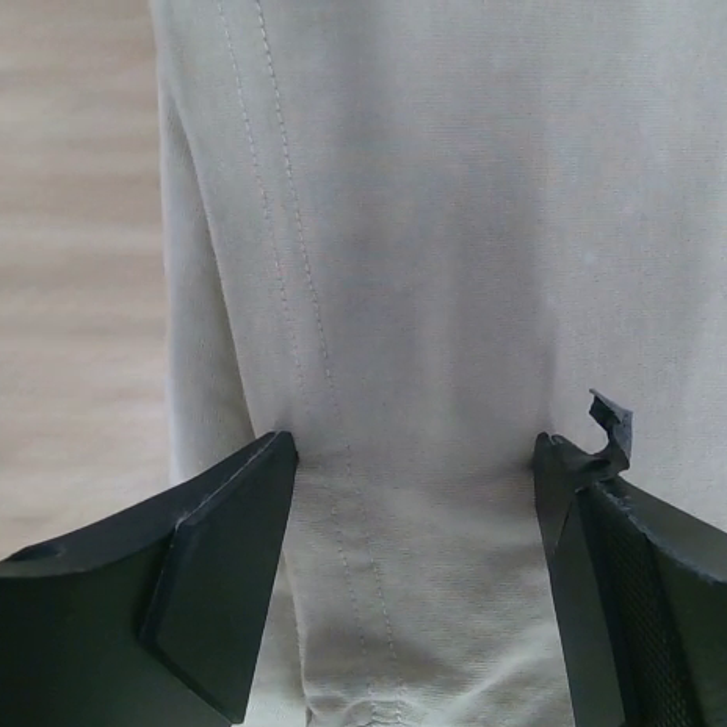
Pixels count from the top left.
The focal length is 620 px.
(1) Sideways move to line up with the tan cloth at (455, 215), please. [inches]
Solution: Right by 0.4 inches
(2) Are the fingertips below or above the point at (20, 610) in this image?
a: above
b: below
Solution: a
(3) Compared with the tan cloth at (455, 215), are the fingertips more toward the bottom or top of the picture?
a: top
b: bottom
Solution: b
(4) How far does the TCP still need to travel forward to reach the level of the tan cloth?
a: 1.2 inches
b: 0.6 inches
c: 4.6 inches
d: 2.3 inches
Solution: a
